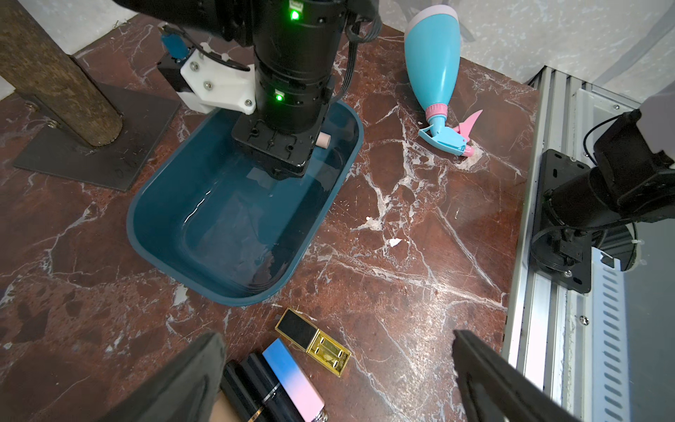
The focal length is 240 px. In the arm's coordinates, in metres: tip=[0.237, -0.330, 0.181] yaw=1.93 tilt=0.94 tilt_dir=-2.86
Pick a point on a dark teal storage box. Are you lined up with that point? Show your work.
Dark teal storage box: at (153, 252)
Spot straight below the gripper: (320, 339)
Offset right in the image ≈ -0.152 m
Offset up in the image ≈ 0.067 m
Image right, in the arm's axes = (cos(yaw), sin(yaw)) = (cos(1.93), sin(1.93)) = (-0.352, 0.936)
Image up, in the arm's axes = (-sin(yaw), cos(yaw)) = (-0.936, -0.352)
Move = offset right * image right + offset up * image up = -0.152 * (-0.352, 0.936) + 0.067 * (-0.936, -0.352) = (-0.009, -0.166) m
New position = tip + move = (0.237, -0.330) + (-0.009, -0.166) = (0.228, -0.496) m
Distance to move = sqrt((-0.009)^2 + (-0.166)^2) = 0.166 m
Lined up (within 0.02 m)? 0.166 >= 0.02, so no
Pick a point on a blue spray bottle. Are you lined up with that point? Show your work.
Blue spray bottle: at (435, 62)
Spot straight below the gripper: (320, 339)
Offset right in the image ≈ 0.160 m
Offset up in the image ≈ 0.344 m
Image right, in the arm's axes = (cos(yaw), sin(yaw)) = (cos(1.93), sin(1.93)) = (-0.352, 0.936)
Image up, in the arm's axes = (-sin(yaw), cos(yaw)) = (-0.936, -0.352)
Move = offset right * image right + offset up * image up = 0.160 * (-0.352, 0.936) + 0.344 * (-0.936, -0.352) = (-0.378, 0.029) m
New position = tip + move = (0.237, -0.330) + (-0.378, 0.029) = (-0.141, -0.301) m
Distance to move = sqrt((-0.378)^2 + 0.029^2) = 0.379 m
Lined up (within 0.02 m)? 0.379 >= 0.02, so no
